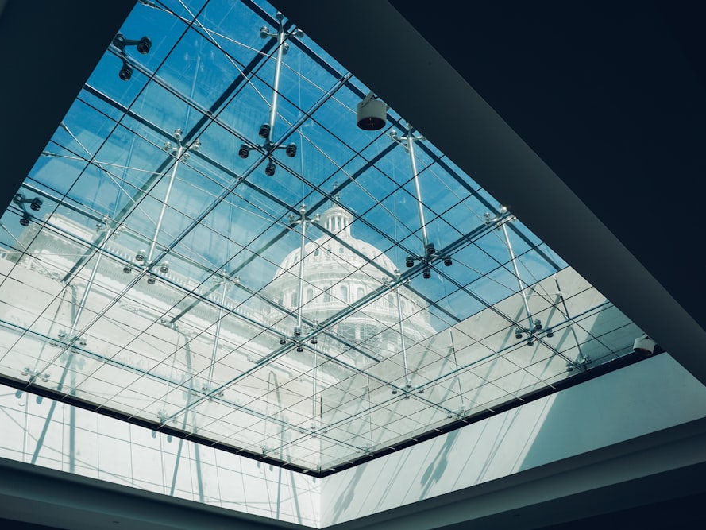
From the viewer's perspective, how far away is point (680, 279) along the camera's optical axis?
33.3 feet

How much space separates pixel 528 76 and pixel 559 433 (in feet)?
52.9

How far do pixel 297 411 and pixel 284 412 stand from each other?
1.66 feet

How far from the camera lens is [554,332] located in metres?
18.8

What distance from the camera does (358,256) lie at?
1632cm

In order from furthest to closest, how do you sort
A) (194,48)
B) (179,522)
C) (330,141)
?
1. (179,522)
2. (330,141)
3. (194,48)

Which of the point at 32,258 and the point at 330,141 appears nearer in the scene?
the point at 330,141

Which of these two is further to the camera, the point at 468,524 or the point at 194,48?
the point at 468,524

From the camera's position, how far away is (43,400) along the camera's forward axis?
1973 centimetres

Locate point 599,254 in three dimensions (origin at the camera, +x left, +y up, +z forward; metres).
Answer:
(-4.89, 0.20, 11.25)

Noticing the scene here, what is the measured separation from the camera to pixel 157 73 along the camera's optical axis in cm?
1163

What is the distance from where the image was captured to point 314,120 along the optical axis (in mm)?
12788

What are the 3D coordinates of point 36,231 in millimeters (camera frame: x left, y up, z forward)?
(8495, 897, 14914)

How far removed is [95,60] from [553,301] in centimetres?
1455

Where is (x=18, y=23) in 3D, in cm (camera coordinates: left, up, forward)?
(445, 321, 737)

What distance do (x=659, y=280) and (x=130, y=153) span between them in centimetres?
1155

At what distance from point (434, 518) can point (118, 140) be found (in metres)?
19.1

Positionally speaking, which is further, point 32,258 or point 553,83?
point 32,258

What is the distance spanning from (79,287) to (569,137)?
14533 mm

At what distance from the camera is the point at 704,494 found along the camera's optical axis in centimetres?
1959

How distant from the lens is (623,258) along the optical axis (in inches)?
448

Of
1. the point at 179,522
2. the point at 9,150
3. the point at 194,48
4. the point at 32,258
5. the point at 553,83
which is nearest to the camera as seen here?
the point at 553,83

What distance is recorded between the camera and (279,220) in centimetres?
1536
